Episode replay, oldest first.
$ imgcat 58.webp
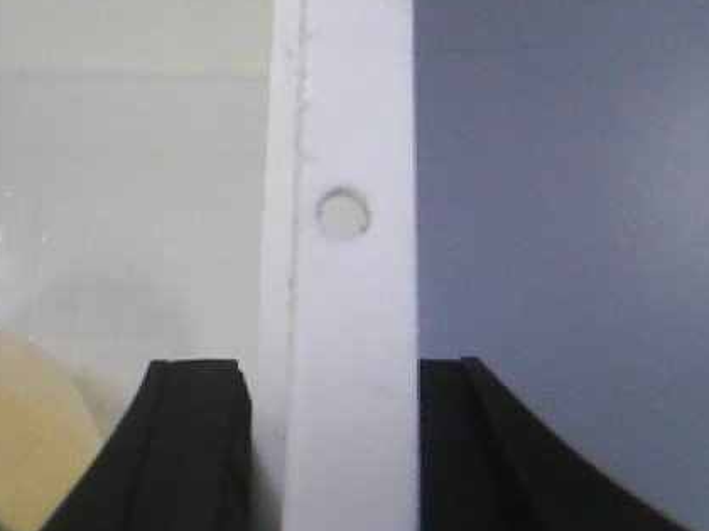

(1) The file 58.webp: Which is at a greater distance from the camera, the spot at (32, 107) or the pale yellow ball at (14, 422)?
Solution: The spot at (32, 107).
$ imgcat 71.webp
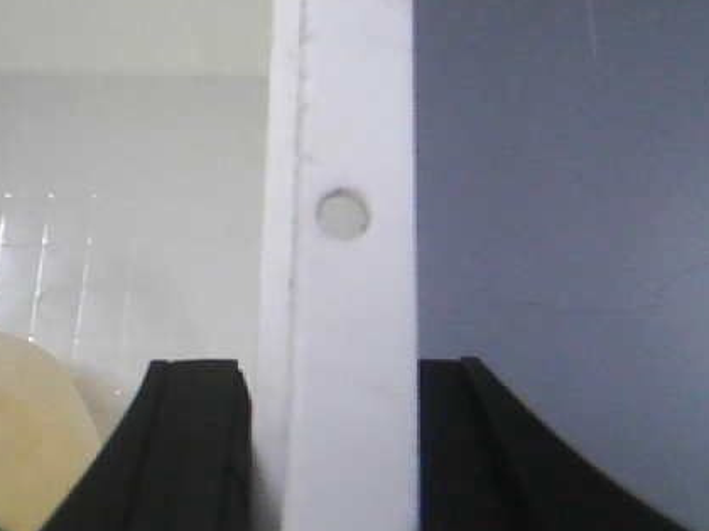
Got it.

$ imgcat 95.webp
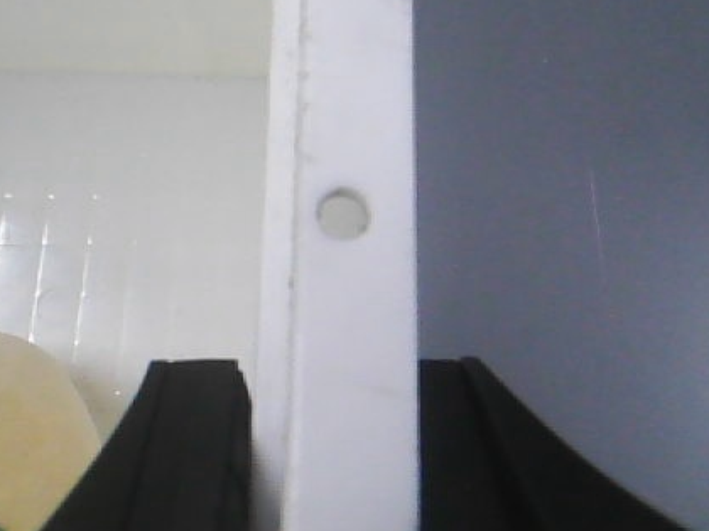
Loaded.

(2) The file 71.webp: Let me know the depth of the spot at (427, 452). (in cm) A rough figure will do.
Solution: 9 cm.
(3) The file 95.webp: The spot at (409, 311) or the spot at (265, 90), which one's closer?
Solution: The spot at (409, 311).
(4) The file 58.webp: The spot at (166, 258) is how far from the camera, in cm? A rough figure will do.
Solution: 32 cm.
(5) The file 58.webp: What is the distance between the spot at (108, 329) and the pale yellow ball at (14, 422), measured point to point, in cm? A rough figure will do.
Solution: 4 cm.
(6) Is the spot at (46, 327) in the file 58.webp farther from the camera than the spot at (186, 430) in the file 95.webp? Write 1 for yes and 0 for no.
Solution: 1
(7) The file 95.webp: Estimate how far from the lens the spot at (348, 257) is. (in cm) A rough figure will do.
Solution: 9 cm.
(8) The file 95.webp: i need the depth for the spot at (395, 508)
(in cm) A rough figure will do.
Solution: 8 cm.
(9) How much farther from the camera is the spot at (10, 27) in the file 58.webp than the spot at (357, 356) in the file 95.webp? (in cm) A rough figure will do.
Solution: 21 cm.
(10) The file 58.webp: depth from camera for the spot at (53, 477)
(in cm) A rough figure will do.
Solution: 28 cm.
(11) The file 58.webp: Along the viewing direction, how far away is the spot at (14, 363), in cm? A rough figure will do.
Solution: 29 cm.
